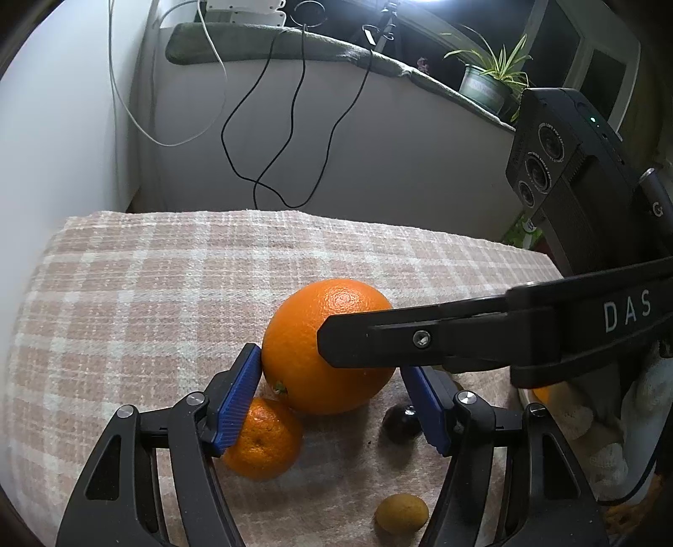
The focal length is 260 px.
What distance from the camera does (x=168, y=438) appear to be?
0.06 m

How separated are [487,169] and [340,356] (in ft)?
2.45

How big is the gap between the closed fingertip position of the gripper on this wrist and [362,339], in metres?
0.06

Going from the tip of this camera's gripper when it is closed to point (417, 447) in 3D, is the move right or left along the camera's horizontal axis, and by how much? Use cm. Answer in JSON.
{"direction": "right", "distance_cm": 5.2}

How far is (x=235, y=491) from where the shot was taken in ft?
0.28

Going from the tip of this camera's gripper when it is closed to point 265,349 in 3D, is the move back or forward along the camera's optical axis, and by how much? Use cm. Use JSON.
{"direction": "back", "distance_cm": 2.2}

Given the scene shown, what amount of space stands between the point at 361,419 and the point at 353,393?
4.9cm

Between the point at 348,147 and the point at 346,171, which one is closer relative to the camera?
the point at 348,147

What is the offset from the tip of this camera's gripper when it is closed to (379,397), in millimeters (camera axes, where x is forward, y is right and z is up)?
(15, 29, -37)

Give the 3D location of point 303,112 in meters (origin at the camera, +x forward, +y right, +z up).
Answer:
(0.380, -0.050, 0.289)

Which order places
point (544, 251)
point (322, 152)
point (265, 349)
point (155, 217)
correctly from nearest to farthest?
1. point (265, 349)
2. point (155, 217)
3. point (322, 152)
4. point (544, 251)

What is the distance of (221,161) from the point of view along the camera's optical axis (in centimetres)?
40.4

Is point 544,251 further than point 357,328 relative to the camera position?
Yes

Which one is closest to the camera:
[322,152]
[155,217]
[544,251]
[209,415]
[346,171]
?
[209,415]

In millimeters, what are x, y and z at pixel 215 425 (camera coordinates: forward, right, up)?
(67, -37, -46)

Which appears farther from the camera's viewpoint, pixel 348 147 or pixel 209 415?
pixel 348 147

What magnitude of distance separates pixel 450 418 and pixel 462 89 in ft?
2.58

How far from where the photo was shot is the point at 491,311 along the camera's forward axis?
2.00 inches

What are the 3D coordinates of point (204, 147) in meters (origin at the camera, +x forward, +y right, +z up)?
(0.375, -0.226, 0.234)

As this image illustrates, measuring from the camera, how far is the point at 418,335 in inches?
2.59

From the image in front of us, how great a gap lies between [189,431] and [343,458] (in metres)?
0.09

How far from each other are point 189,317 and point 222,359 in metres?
0.04

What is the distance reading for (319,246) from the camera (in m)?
0.22

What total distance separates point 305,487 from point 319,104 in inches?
19.38

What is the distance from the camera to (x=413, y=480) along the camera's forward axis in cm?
11.2

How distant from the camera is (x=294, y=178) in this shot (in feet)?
1.60

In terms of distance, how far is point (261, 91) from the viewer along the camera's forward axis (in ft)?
1.08
